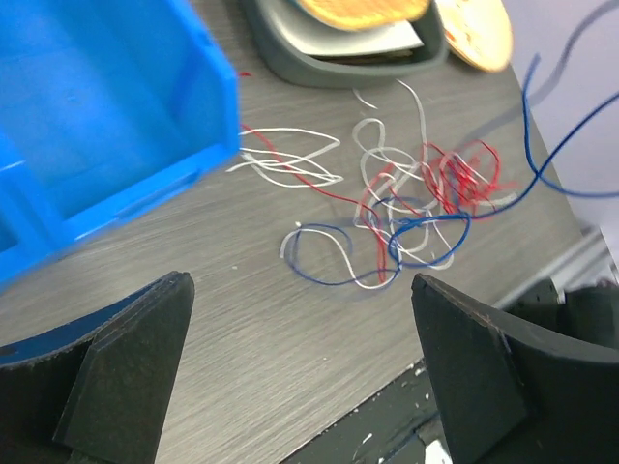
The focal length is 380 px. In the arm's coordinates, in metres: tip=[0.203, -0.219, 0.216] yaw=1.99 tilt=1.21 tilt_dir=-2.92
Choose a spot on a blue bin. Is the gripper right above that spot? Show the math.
Blue bin: at (119, 105)
Spot straight below the gripper: (193, 314)
Error right in the picture ≈ -0.080 m
Error up in the picture ≈ 0.172 m
Picture right, in the arm's axes = (cos(yaw), sin(yaw)) = (cos(1.99), sin(1.99)) = (-0.407, 0.913)
Picture up, in the arm's axes = (-sin(yaw), cos(yaw)) = (-0.913, -0.407)
Move = error right * picture right + error up * picture up = -0.080 * (-0.407, 0.913) + 0.172 * (-0.913, -0.407) = (-0.124, -0.143) m
Goal = tip + move = (0.203, -0.219) + (-0.124, -0.143) = (0.079, -0.362) m
Distance to move = sqrt((-0.124)^2 + (-0.143)^2) = 0.189 m
Lined up (within 0.02 m)? 0.189 >= 0.02, so no
